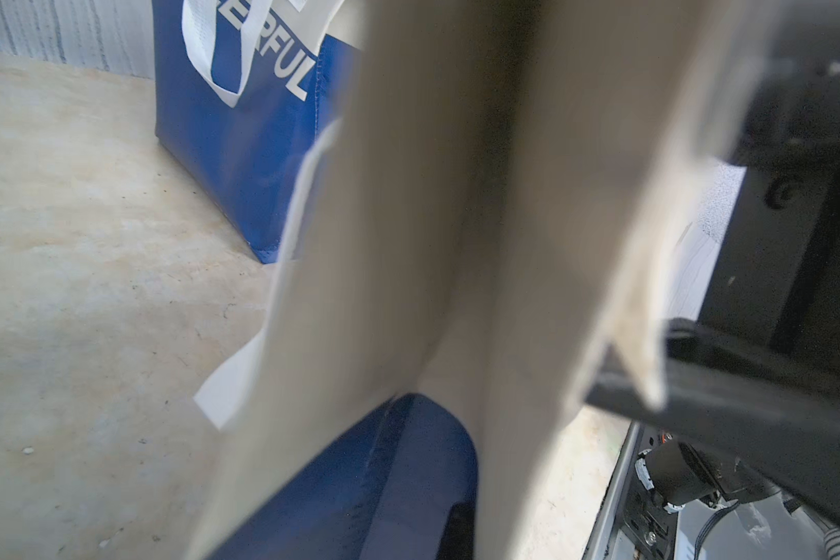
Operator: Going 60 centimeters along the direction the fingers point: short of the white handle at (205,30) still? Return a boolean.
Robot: False
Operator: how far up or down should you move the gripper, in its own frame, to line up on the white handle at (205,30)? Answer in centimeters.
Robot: 15.0 centimeters up.
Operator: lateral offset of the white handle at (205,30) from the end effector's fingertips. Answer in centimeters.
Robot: 19.2 centimeters to the left.
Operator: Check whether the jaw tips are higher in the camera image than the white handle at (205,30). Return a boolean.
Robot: False.
